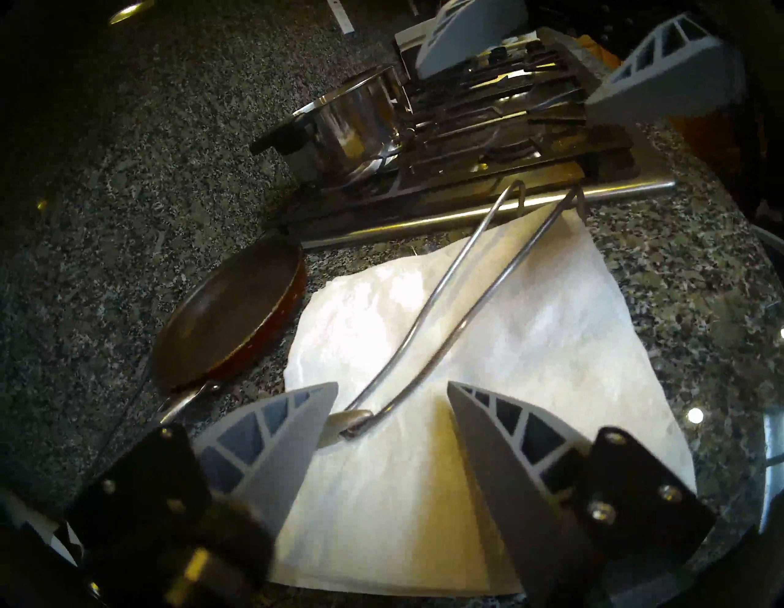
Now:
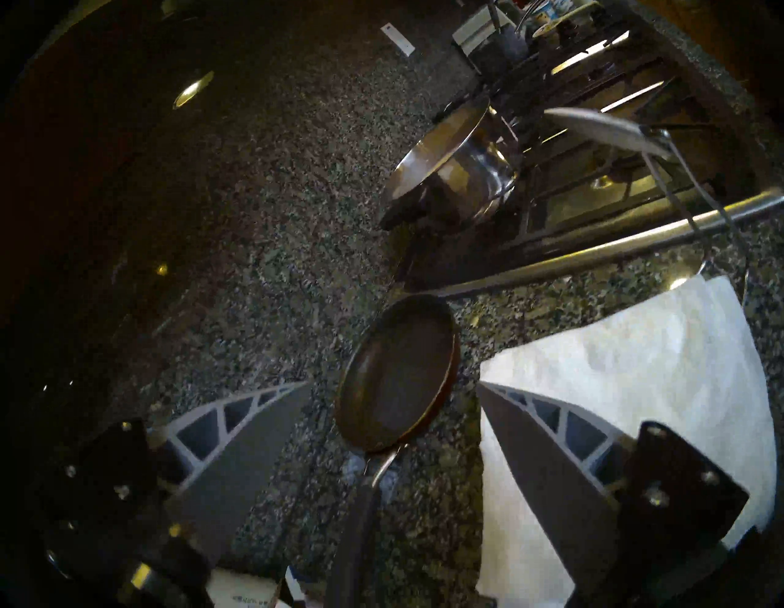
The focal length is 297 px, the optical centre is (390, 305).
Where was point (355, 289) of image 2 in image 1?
[214, 230]
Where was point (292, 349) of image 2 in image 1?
[121, 275]
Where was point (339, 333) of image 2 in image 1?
[183, 272]
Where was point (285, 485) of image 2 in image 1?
[89, 432]
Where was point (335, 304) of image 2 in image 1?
[186, 239]
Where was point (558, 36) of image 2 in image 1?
[488, 57]
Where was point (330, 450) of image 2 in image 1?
[143, 401]
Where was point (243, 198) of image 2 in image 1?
[121, 99]
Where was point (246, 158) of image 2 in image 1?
[141, 63]
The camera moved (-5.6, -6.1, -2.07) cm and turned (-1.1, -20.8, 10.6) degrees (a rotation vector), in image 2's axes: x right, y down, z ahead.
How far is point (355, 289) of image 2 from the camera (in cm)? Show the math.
Match in image 1: (214, 230)
Lens distortion: too large to triangulate
Depth by eye ≈ 53.6 cm
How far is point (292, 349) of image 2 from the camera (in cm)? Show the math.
Match in image 1: (121, 275)
Lens distortion: too large to triangulate
Depth by eye ≈ 45.0 cm
